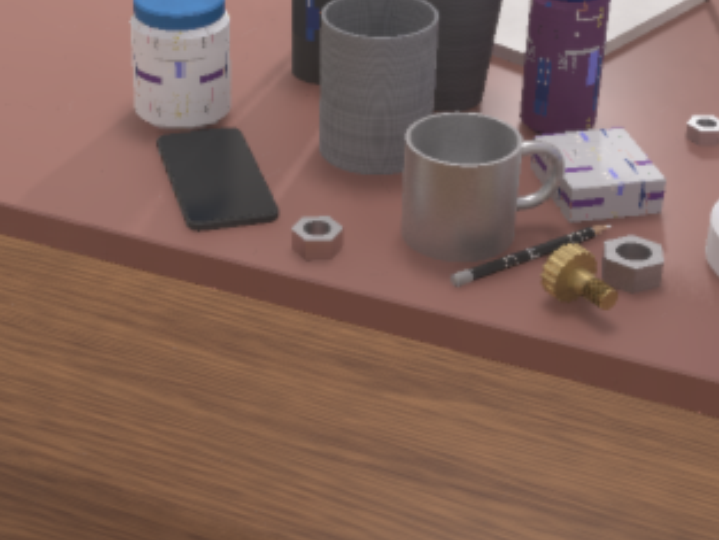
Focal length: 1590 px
1. From where this photo was taken, how far away is the pencil located at (524, 256)? Roughly is fine. Tell me briefly.
Looks like 1.1 meters.
2. Taking 1.9 meters as the threshold, is the mug located at (467, 194) beyond it from the camera?
no
3. What's the 3D distance the mug located at (467, 194) to the nut located at (318, 237)? Roughly is fine. Tell me briefly.
0.1 meters
